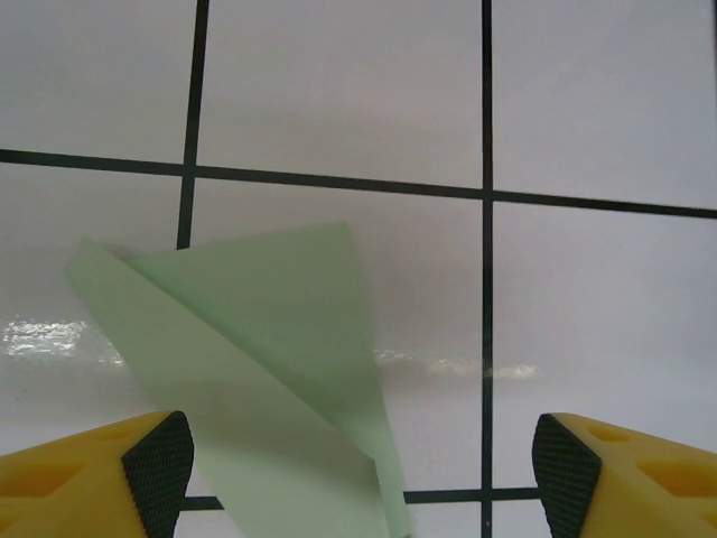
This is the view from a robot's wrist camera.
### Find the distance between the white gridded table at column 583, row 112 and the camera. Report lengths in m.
0.164m

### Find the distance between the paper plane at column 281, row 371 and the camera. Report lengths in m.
0.137m

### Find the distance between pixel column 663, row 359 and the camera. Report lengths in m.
0.159m

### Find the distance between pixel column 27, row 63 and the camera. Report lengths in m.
0.135m

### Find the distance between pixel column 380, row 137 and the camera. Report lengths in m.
0.150m

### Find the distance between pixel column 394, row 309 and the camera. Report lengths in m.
0.145m

